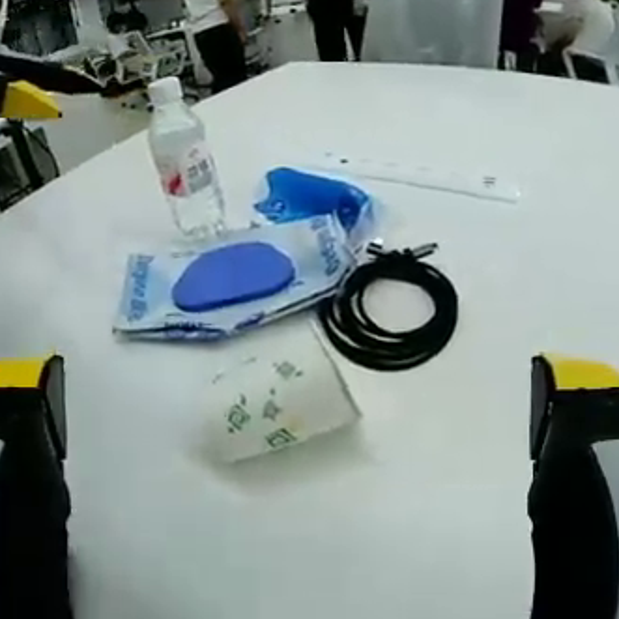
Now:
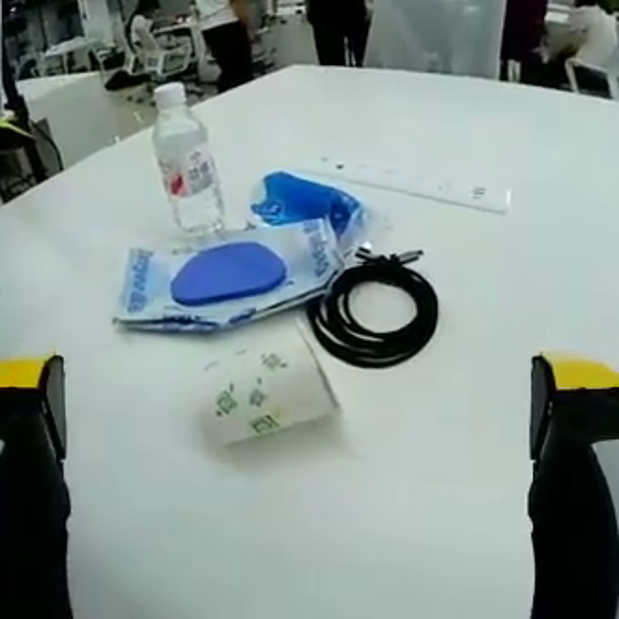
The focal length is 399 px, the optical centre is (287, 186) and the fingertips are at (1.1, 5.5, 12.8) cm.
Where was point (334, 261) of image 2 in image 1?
[344, 258]
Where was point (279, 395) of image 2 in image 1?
[295, 406]
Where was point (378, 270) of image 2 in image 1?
[392, 266]
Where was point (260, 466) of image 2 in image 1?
[276, 481]
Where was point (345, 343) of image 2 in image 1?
[361, 345]
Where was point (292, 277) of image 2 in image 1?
[301, 277]
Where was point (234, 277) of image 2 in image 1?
[239, 280]
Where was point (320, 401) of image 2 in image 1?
[340, 410]
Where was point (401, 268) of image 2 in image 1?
[416, 263]
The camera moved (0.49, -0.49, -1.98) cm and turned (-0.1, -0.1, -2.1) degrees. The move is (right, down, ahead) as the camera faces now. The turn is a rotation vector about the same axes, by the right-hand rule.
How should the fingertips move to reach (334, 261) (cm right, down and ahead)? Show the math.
Match in image 1: (344, 258)
Lens distortion: small
Corrected for the turn = (344, 258) rotated by (0.1, 0.1, 2.1) degrees = (342, 259)
Shift in x = 342 − 334 = 8 px, too small to triangulate
Estimated depth ≈ 35.2 cm
Right of the camera = (x − centre x) × depth / focal length = (334 − 287) × 35.2 / 399 = 4.1 cm
Down from the camera = (y − centre y) × depth / focal length = (261 − 186) × 35.2 / 399 = 6.6 cm
From the fingertips = (right, down, depth) − fingertips = (4.1, 6.6, 35.2) − (1.1, 5.5, 12.8) = (3.0, 1.1, 22.4) cm
If I closed now, would that point be between the fingertips? no
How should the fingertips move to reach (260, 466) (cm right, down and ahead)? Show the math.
Match in image 1: (276, 481)
Lens distortion: too large to triangulate
Estimated depth ≈ 22.1 cm
Right of the camera ≈ -1.8 cm
Down from the camera ≈ 19.0 cm
From the fingertips = (right, down, depth) − fingertips = (-1.8, 19.0, 22.1) − (1.1, 5.5, 12.8) = (-2.9, 13.5, 9.3) cm
If I closed now, would that point be between the fingertips? no
